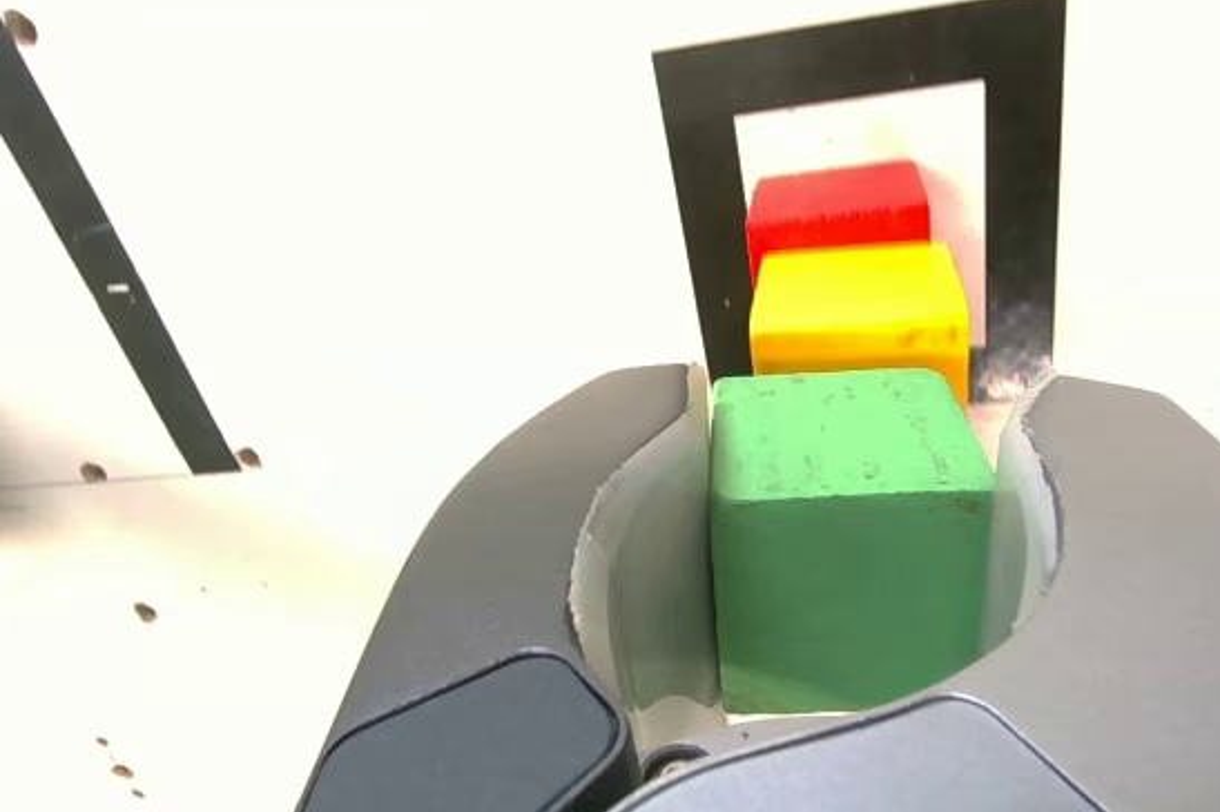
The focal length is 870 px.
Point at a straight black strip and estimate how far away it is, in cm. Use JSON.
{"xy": [90, 255], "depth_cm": 26.4}
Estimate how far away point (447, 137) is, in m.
0.232
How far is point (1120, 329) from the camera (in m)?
0.237
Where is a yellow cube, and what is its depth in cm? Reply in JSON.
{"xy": [862, 311], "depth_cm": 16.8}
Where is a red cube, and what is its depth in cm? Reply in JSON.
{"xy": [839, 210], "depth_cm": 19.5}
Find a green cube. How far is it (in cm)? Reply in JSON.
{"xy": [848, 534], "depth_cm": 11.2}
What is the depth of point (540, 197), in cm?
23.8
